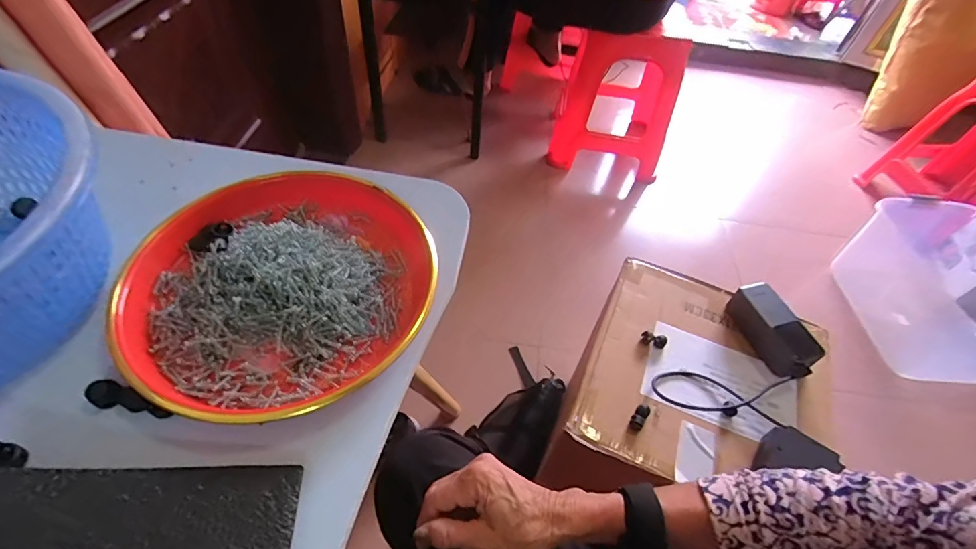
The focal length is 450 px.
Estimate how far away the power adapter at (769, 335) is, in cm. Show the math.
Opposite edges: (737, 288), (808, 373)
Real span ≈ 15.8 cm
Span in pixels = √((808 − 737)² + (373 − 288)²) = 111 px
Distance = focal length × real span ÷ span in pixels = 450 × 15.8 ÷ 111 = 64.1 cm
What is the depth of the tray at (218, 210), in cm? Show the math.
Opposite edges: (109, 297), (433, 295)
Real span ≈ 24.5 cm
Span in pixels = √((433 − 109)² + (297 − 295)²) = 324 px
Distance = focal length × real span ÷ span in pixels = 450 × 24.5 ÷ 324 = 34.0 cm
